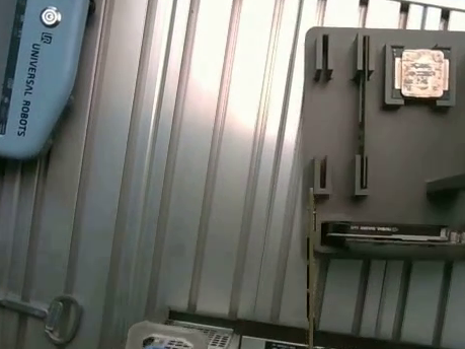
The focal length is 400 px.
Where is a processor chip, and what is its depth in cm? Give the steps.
Pixel: (422, 69)
Edges: (395, 74), (448, 74)
Apparent span = 448 - 395 = 53 px
True span: about 4.9 cm
Depth = focal length * true span / apparent span = 400 * 4.9 / 53 = 37.0 cm
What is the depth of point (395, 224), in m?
0.304
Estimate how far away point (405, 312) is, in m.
0.385
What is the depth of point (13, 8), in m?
0.342
